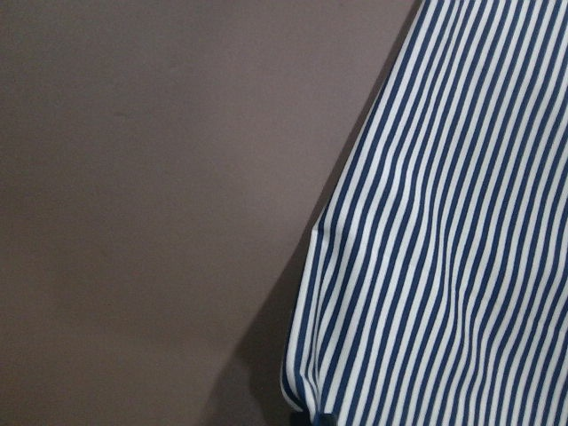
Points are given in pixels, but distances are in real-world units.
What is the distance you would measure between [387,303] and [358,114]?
0.306 feet

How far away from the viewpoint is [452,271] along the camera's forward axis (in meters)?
0.203

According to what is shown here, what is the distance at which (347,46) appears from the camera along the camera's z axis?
0.209 meters

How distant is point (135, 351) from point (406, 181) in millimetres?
150

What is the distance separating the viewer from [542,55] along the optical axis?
0.217 meters

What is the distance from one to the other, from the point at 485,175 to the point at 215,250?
0.465ft

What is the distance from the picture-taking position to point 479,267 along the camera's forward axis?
0.676ft

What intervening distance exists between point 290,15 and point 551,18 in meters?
0.140

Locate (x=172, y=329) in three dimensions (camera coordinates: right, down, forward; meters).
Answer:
(-0.052, 0.053, 0.191)

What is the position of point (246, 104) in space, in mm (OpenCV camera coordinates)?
(-19, -55, 203)

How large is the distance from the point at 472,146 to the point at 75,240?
199mm

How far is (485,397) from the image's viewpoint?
0.199 meters

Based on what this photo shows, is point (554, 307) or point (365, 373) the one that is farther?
point (554, 307)

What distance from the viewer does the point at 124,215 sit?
193 mm

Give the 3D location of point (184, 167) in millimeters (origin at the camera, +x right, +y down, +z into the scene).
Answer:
(-48, -23, 198)

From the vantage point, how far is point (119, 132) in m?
0.197

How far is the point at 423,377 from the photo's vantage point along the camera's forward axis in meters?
0.192

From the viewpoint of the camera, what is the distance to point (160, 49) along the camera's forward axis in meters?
0.202

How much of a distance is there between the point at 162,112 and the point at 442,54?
0.144m
